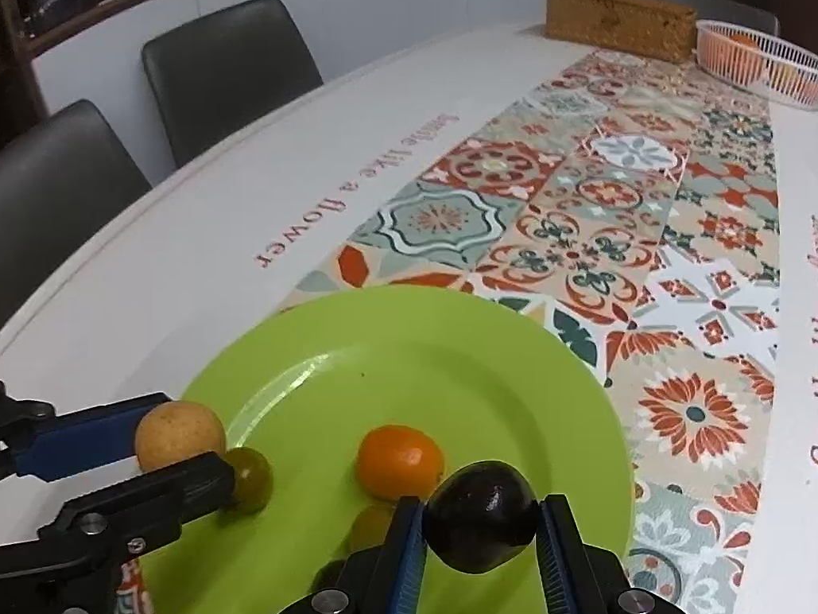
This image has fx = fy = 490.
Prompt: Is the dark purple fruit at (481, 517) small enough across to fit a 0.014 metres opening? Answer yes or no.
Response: no

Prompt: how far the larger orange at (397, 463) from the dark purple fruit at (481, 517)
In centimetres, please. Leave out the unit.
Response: 8.5

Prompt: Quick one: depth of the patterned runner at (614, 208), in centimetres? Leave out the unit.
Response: 34.7

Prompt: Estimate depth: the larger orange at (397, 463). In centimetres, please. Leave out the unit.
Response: 18.6

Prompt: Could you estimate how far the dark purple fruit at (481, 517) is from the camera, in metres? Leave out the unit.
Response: 0.108

